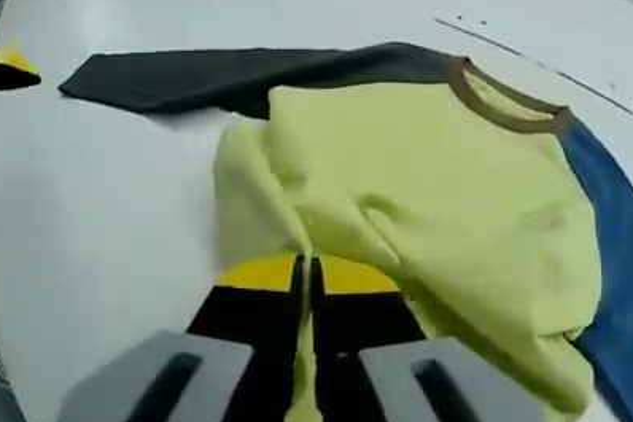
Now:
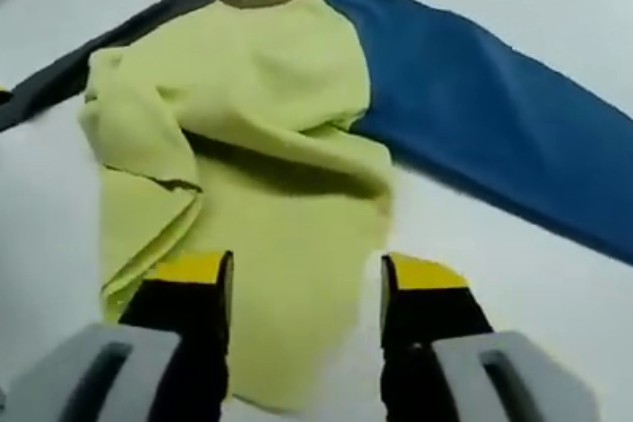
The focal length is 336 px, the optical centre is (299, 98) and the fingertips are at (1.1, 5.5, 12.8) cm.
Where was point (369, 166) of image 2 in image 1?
[579, 389]
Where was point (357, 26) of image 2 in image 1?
[594, 207]
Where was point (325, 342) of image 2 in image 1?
out of view
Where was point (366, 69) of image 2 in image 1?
[600, 272]
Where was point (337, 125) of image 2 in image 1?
[568, 336]
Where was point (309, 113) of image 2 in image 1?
[554, 320]
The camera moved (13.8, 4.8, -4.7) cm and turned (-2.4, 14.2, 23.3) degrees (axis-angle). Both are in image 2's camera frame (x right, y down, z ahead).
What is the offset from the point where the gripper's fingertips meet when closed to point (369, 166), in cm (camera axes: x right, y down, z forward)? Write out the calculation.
In image 1: (579, 389)
Lens distortion: too large to triangulate
Depth ≈ 16.5 cm
Right of the camera = (x − centre x) × depth / focal length = (369 − 299) × 16.5 / 336 = 3.4 cm
Down from the camera = (y − centre y) × depth / focal length = (166 − 98) × 16.5 / 336 = 3.3 cm
From the fingertips = (right, down, depth) − fingertips = (3.4, 3.3, 16.5) − (1.1, 5.5, 12.8) = (2.3, -2.2, 3.7) cm
Would closing now pinch that exact spot? no
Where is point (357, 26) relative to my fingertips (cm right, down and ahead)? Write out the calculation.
In image 1: (594, 207)
Lens distortion: too large to triangulate
Depth ≈ 27.1 cm
Right of the camera ≈ 4.8 cm
Down from the camera ≈ -6.0 cm
From the fingertips = (right, down, depth) − fingertips = (4.8, -6.0, 27.1) − (1.1, 5.5, 12.8) = (3.7, -11.5, 14.3) cm
Would closing now pinch that exact spot? no
